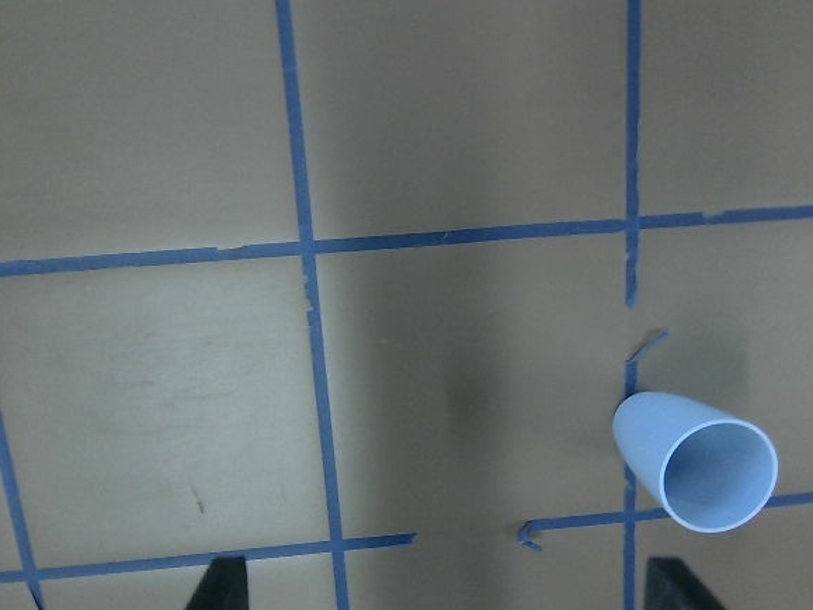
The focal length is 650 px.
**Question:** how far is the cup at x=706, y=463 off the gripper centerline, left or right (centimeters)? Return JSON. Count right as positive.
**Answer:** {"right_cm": 21.7}

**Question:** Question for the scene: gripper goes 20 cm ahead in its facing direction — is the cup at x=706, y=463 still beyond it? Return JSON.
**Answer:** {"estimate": true}

